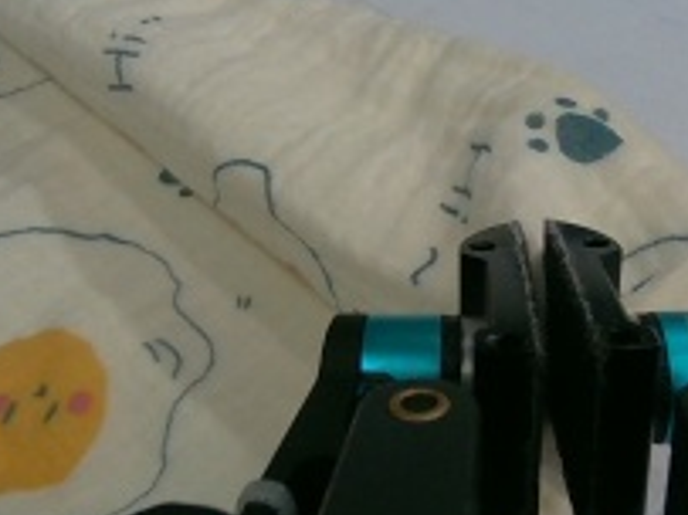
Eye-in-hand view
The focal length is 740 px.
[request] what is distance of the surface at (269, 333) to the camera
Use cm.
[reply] 16.3 centimeters
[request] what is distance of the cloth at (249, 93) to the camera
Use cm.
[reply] 17.8 centimeters
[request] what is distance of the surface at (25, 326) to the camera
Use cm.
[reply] 17.2 centimeters
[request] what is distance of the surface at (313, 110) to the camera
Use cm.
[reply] 17.1 centimeters
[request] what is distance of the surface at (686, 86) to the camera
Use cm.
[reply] 19.6 centimeters
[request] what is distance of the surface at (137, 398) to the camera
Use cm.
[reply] 15.8 centimeters
